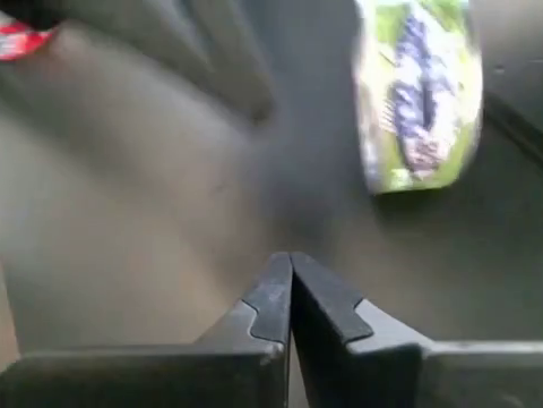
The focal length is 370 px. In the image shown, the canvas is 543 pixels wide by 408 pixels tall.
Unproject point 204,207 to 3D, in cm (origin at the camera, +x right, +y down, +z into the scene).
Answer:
(-4.1, 0.2, 21.9)

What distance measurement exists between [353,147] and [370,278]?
7.3 centimetres

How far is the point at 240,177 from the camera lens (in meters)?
0.221

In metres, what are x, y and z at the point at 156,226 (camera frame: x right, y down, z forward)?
(-0.071, 0.014, 0.224)

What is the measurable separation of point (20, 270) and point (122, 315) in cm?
9.2

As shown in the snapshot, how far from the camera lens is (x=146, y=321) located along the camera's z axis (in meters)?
0.202

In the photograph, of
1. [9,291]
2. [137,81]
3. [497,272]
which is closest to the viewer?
[497,272]

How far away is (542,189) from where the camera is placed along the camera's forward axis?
0.571 ft

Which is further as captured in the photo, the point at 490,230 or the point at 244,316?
the point at 490,230

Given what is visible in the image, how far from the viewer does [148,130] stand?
0.836 ft

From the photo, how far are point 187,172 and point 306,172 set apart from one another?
0.077 metres

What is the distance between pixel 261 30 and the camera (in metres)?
0.261

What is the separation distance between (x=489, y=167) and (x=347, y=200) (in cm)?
7.0

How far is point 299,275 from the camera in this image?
87 mm

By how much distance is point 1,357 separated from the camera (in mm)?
218

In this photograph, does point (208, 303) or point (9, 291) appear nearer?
point (208, 303)

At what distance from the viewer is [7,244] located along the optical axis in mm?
252
